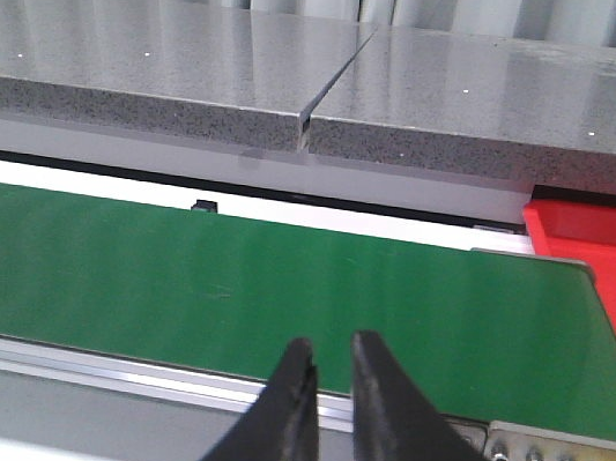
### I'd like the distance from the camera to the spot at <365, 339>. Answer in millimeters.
approximately 111 mm

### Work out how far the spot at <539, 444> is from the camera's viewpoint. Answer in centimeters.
approximately 24.4 cm

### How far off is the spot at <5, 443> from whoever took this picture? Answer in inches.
approximately 12.3 in

